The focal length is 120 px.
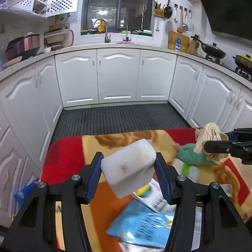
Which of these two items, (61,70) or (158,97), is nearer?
(61,70)

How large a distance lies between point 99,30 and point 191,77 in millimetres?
1346

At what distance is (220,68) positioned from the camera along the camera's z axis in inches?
24.31

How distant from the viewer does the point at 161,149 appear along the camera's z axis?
314 millimetres

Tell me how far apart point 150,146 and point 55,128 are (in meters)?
1.24

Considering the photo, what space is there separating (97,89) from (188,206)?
1.37m

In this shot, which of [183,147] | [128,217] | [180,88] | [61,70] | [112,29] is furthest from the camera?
[112,29]

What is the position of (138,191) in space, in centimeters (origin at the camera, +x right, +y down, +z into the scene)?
(2.3, 12.2, 19.9)

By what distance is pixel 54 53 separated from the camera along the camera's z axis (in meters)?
0.87

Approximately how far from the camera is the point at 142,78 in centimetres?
130.8

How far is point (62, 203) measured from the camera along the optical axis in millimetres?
50

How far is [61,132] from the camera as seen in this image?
1.06 m

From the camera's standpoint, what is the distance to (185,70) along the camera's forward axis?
1.08 m

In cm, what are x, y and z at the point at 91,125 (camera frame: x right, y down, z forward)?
(-34.8, -0.7, 117.6)

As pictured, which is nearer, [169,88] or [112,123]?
[112,123]

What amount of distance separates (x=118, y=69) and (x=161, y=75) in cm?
52.8

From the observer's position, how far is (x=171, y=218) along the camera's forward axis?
0.14 metres
